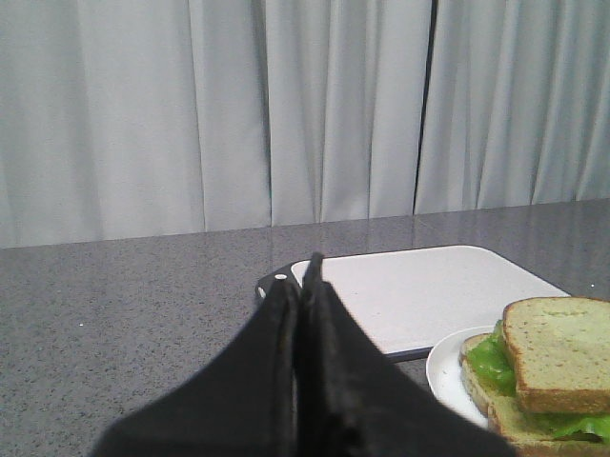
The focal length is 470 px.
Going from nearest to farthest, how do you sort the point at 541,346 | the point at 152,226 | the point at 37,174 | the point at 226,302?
the point at 541,346, the point at 226,302, the point at 37,174, the point at 152,226

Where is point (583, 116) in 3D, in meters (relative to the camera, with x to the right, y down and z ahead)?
(0.559, -0.183, 0.949)

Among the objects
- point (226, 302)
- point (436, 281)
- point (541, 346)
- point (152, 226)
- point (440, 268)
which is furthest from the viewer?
point (152, 226)

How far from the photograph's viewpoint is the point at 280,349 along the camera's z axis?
0.285 ft

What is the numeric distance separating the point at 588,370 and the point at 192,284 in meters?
0.440

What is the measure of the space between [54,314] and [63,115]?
32.0 cm

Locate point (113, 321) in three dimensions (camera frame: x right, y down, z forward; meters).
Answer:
(-0.209, 0.124, 0.513)

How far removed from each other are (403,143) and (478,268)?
30.1cm

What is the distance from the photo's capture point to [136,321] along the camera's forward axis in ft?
1.685

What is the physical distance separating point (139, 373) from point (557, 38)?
0.900 m

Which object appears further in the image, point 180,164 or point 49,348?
point 180,164

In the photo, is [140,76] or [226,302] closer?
[226,302]

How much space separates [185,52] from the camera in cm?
71.5

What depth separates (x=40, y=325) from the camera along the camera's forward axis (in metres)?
0.504

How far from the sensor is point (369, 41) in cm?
81.0

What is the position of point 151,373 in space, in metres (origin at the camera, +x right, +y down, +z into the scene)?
(-0.139, 0.150, 0.424)

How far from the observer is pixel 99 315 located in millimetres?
525

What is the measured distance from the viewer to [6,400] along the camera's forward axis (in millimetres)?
388

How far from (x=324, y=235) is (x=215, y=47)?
0.345 meters

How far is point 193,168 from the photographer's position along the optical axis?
0.767 metres

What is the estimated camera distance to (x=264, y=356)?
0.081m

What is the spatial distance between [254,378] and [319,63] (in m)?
0.774

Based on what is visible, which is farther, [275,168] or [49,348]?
[275,168]
